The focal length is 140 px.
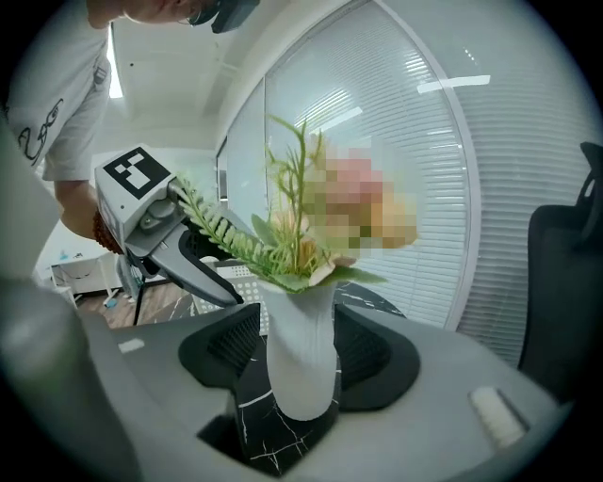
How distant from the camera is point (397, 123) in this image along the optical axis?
14.43 inches

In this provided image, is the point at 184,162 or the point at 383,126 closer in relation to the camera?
the point at 383,126

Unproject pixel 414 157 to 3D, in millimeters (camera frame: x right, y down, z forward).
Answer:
(375, -265, 359)

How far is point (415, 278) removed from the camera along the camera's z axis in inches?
16.36

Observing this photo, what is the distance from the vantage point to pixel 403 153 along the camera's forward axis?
382 millimetres

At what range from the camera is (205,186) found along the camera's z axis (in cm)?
236.0

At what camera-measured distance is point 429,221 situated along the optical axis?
36.1 cm

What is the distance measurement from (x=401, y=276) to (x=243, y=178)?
1507mm

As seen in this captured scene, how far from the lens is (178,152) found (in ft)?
6.33

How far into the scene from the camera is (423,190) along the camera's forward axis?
0.36 metres

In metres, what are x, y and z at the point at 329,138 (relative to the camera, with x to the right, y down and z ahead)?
(0.137, -0.474, 0.594)

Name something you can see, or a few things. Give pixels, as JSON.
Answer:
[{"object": "tapering white wrap", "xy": [299, 381]}]

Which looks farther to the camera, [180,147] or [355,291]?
[180,147]

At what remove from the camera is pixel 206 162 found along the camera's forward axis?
7.579 ft

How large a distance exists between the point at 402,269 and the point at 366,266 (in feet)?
0.48

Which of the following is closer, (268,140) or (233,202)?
(268,140)

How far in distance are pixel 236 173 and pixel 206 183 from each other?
54.90 inches

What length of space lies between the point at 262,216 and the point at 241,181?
1.993 ft
